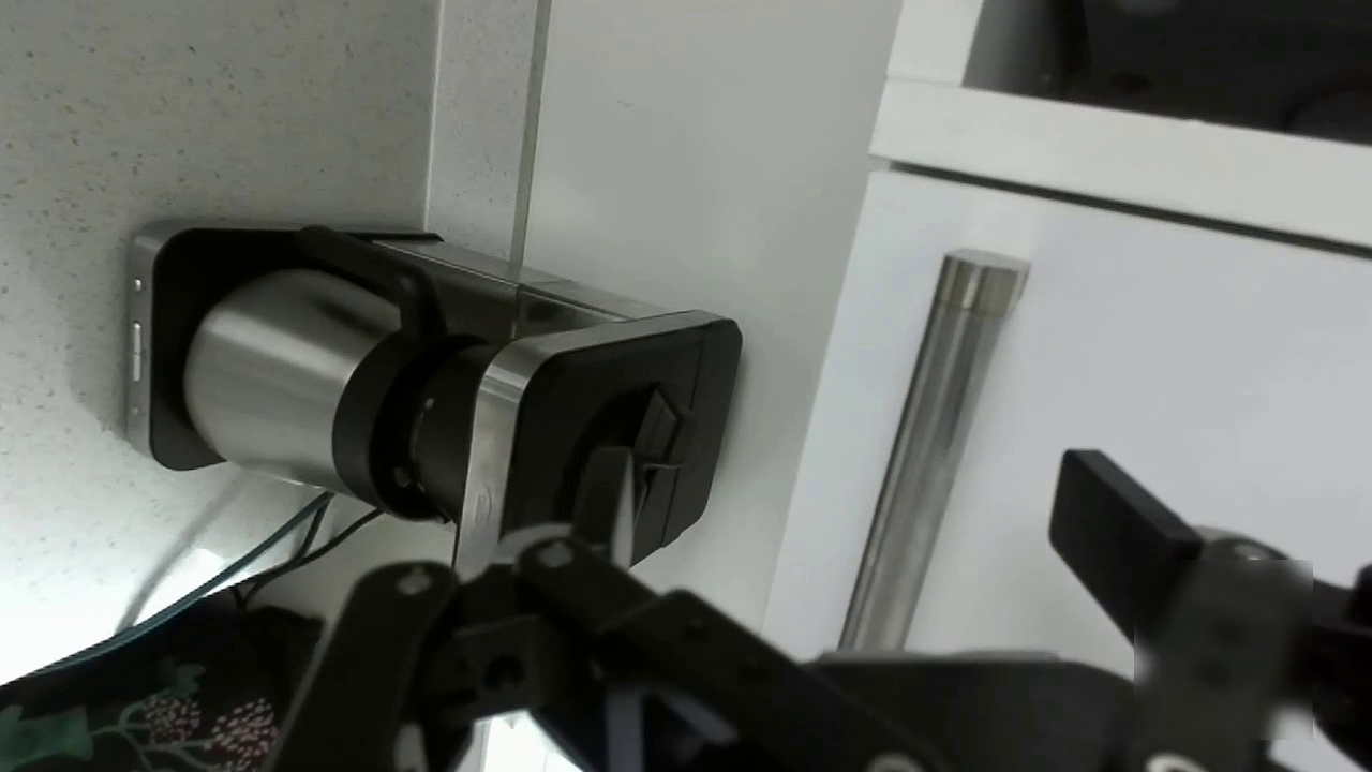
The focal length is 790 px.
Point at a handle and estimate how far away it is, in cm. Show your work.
Pixel: (921, 462)
Edge pixels: (893, 443), (959, 465)
Size in pixels = sqrt((959 - 893)^2 + (465 - 443)^2) = 70 px
Actual size: about 1.6 cm
Depth = focal length * actual size / size in pixels = 790 * 1.6 / 70 = 18.1 cm
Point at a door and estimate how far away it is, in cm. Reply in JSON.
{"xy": [1157, 353], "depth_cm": 18.3}
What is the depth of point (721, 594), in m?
0.700
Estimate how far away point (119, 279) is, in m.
0.527
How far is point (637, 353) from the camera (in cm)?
47.9
